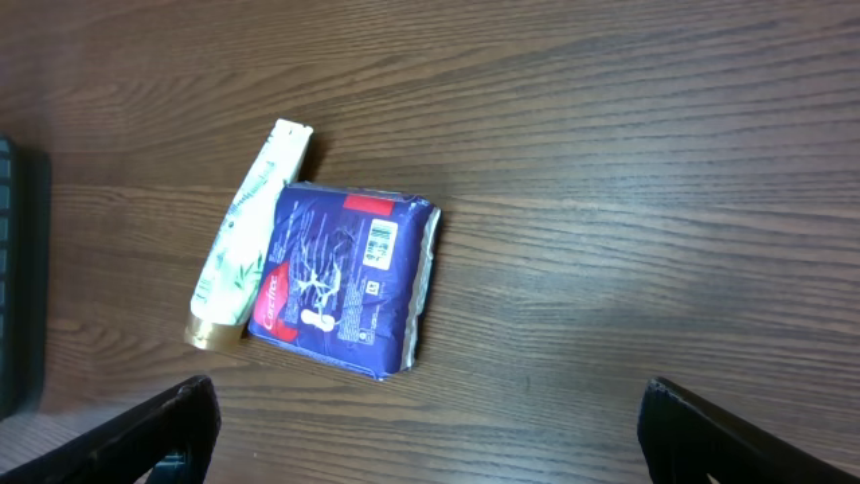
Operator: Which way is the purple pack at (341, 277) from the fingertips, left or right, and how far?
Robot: 60 mm to the left
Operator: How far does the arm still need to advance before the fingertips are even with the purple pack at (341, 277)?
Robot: 196 mm
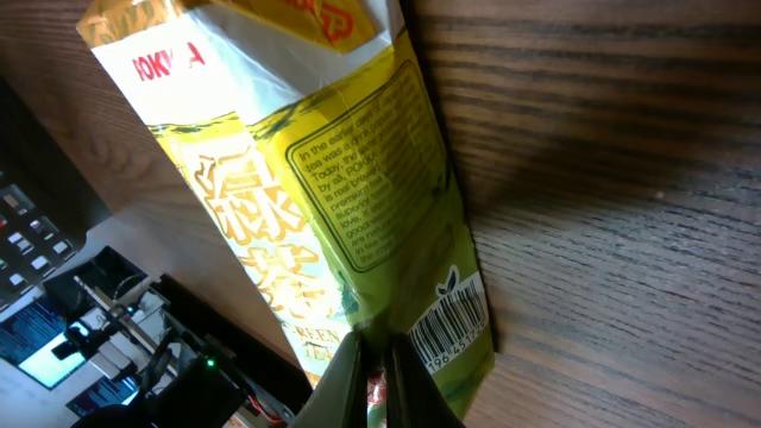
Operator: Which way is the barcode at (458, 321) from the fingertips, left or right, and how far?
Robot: 23 mm to the right
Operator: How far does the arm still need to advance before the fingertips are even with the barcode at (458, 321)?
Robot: 14 mm
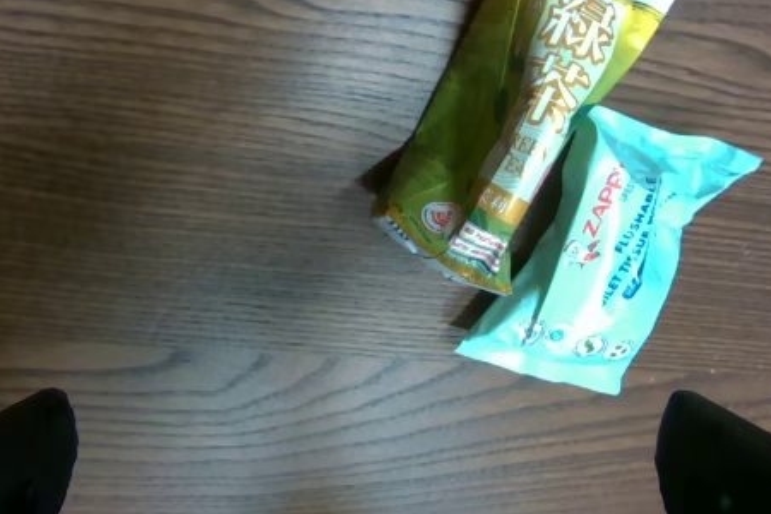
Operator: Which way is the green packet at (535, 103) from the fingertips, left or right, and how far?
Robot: 56 mm to the right
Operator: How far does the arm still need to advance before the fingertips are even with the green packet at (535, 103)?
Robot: 101 mm
